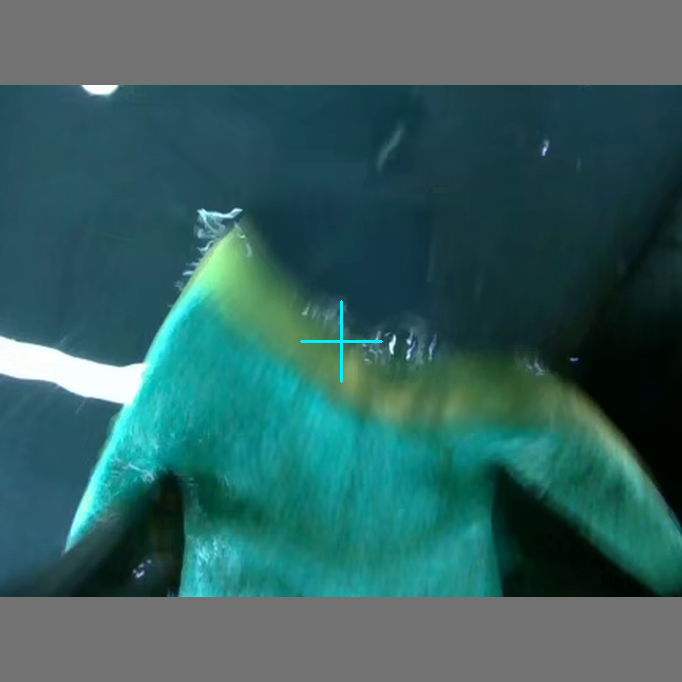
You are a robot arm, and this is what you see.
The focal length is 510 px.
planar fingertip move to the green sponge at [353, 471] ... 4 millimetres right / 4 millimetres up
